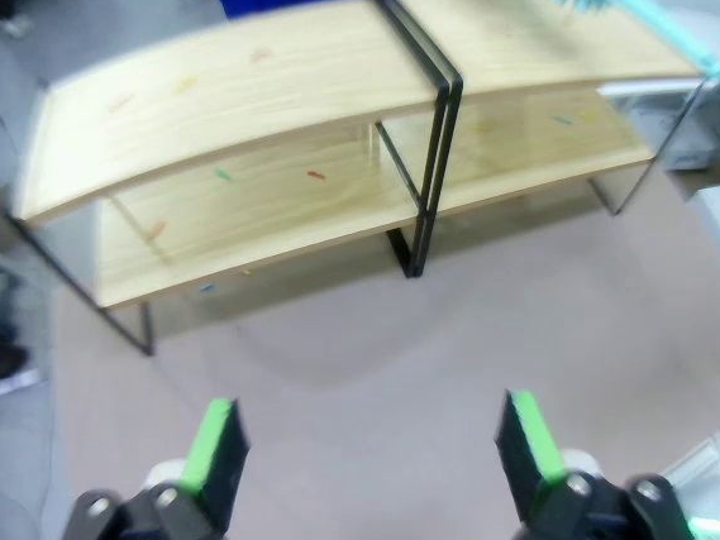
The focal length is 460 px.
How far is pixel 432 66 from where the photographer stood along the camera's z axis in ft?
1.27

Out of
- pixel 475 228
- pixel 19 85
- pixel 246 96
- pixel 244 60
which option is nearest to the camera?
pixel 246 96

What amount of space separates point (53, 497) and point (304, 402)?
4.214 ft

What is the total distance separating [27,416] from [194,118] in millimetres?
1574

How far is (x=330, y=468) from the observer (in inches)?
21.91

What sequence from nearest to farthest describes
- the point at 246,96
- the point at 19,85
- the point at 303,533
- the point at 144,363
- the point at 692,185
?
the point at 246,96 < the point at 303,533 < the point at 144,363 < the point at 692,185 < the point at 19,85

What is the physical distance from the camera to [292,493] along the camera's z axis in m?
0.54

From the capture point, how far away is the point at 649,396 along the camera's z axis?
0.59m

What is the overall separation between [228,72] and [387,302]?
39.2 centimetres

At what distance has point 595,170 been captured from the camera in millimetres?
588

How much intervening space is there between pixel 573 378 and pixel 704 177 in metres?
1.86

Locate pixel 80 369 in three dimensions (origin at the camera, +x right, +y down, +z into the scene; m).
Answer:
(-0.435, 0.152, 0.611)

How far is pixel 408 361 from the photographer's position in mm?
625

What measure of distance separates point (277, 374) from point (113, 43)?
2611 mm

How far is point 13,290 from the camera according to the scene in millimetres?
1551

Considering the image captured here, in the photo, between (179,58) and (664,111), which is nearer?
(179,58)

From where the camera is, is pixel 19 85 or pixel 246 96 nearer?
pixel 246 96

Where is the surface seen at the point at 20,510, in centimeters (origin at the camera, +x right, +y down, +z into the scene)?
(-121.2, 84.3, 114.7)

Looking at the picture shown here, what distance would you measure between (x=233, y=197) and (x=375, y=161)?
0.617ft

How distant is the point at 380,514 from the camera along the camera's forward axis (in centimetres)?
52.9

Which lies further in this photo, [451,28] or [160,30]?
[160,30]

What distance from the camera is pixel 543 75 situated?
41.1 centimetres

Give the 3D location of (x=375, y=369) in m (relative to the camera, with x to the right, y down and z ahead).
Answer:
(0.021, 0.137, 0.620)
